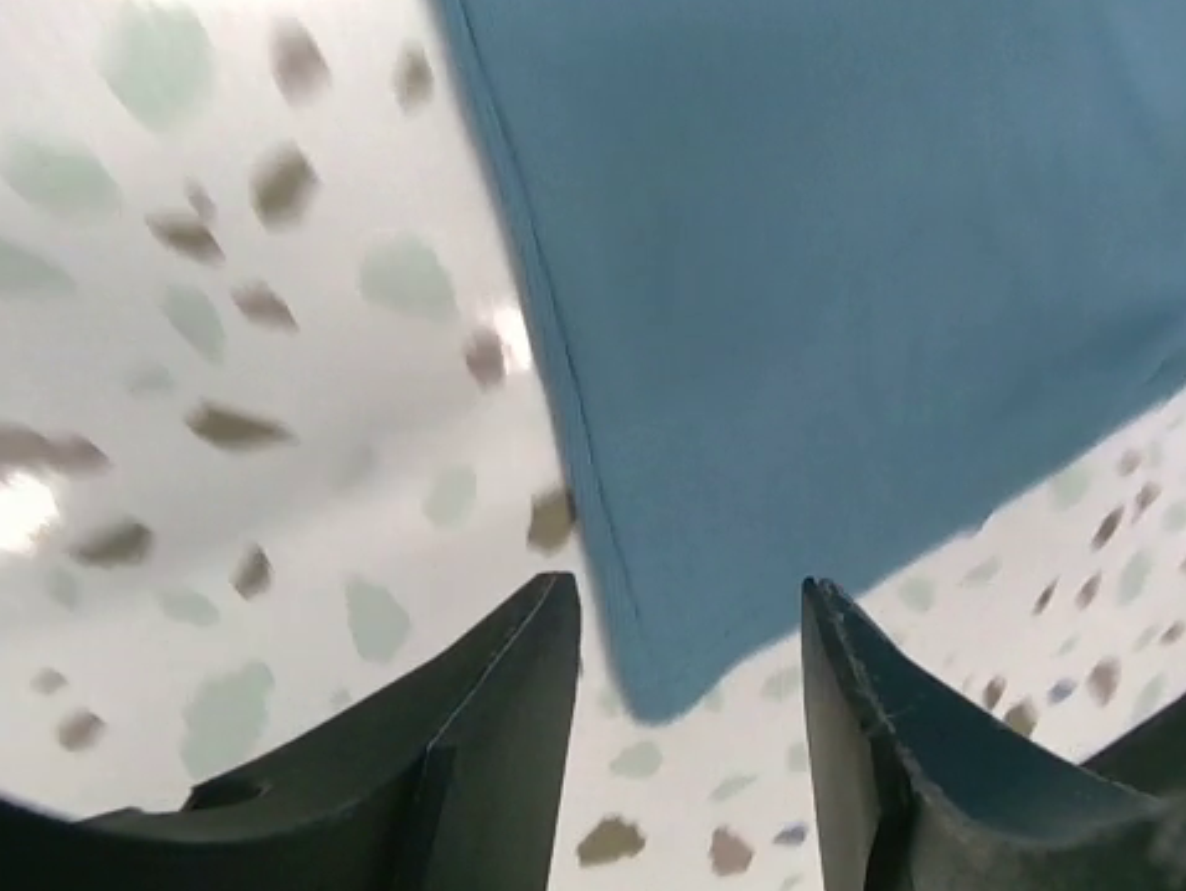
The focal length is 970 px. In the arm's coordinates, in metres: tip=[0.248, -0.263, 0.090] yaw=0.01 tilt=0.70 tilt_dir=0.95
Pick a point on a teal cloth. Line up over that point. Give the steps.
Teal cloth: at (976, 199)
Spot straight below the gripper: (538, 444)
Gap right in the image ≈ 0.122 m
Gap up in the image ≈ 0.051 m
Image right, in the arm's axes = (cos(yaw), sin(yaw)) = (cos(0.01), sin(0.01)) = (1.000, 0.010)
Image up, in the arm's axes = (-sin(yaw), cos(yaw)) = (-0.010, 1.000)
Move = gap right × image right + gap up × image up = 0.122 × (1.000, 0.010) + 0.051 × (-0.010, 1.000) = (0.121, 0.052) m
Goal = tip + move = (0.248, -0.263) + (0.121, 0.052) = (0.369, -0.211) m
Distance to move = √(0.121² + 0.052²) = 0.132 m
Lined up already (within 0.02 m)? 0.132 ≥ 0.02, so no
